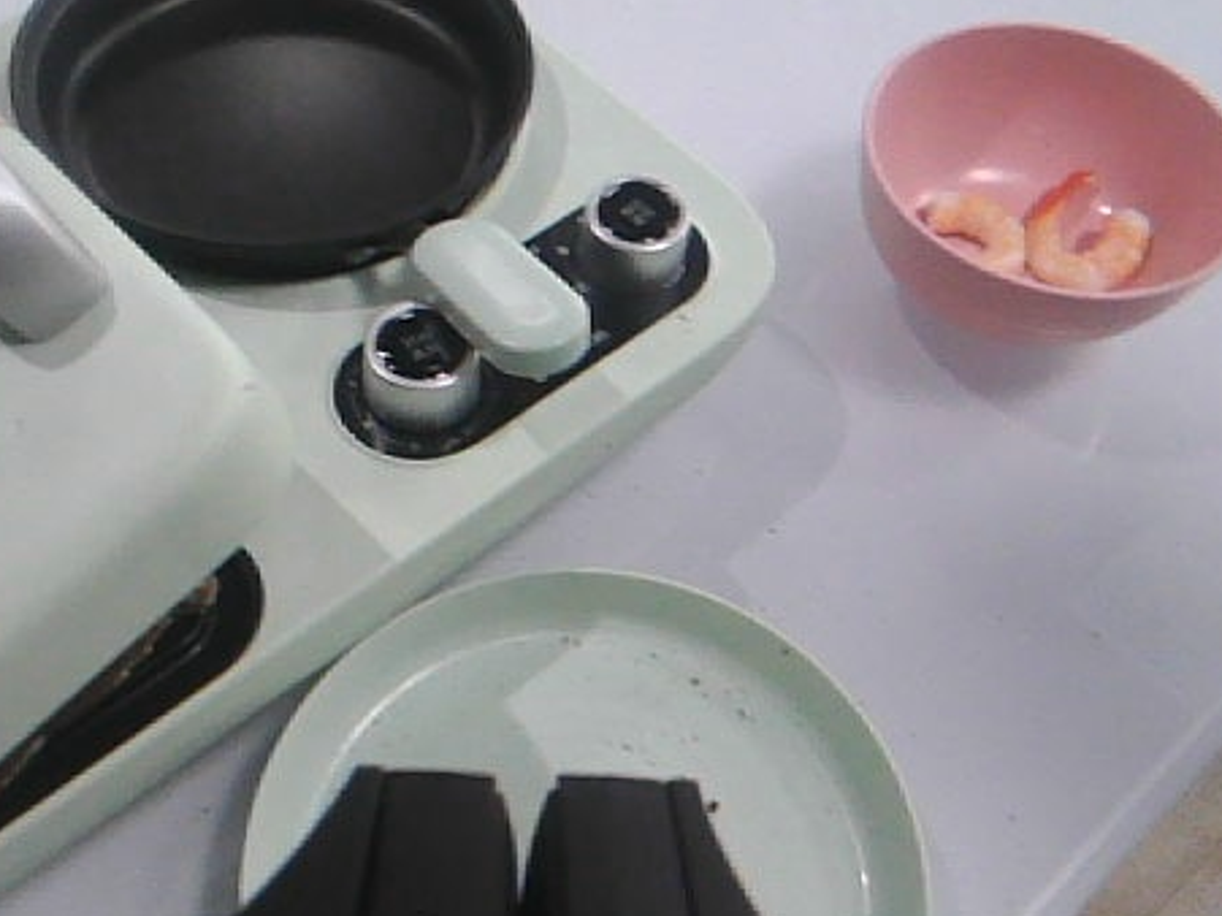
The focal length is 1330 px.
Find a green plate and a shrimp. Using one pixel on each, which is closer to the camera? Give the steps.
Green plate: at (521, 681), depth ≈ 40.1 cm
Shrimp: at (968, 215), depth ≈ 50.2 cm
Comparison: 40.1 < 50.2
Closer: green plate
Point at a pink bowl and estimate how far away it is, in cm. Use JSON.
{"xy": [1003, 107], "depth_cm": 50.8}
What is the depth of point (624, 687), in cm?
40.3
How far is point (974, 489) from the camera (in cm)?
45.5
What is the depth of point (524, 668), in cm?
40.4
